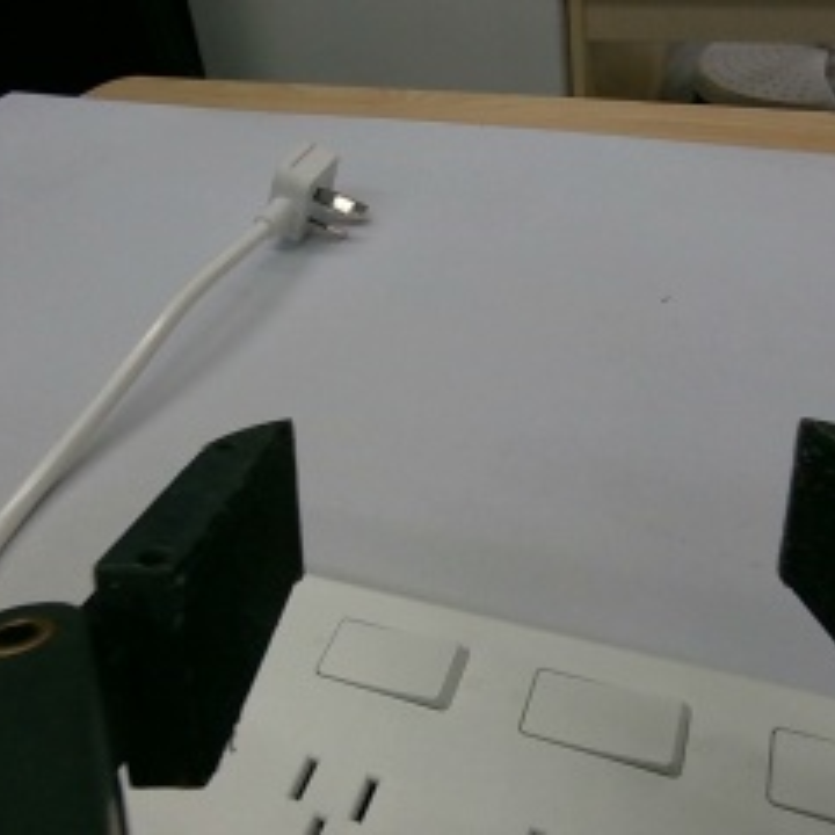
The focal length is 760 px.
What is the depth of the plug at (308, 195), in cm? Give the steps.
True size: about 4.0 cm
Edge pixels: (281, 168), (343, 230)
Size in pixels = sqrt((343 - 281)^2 + (230 - 168)^2) = 88 px
Distance = focal length * true size / size in pixels = 760 * 4.0 / 88 = 34.5 cm
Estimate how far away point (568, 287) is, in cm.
28.5
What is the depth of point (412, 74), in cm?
145.2
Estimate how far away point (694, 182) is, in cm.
33.2
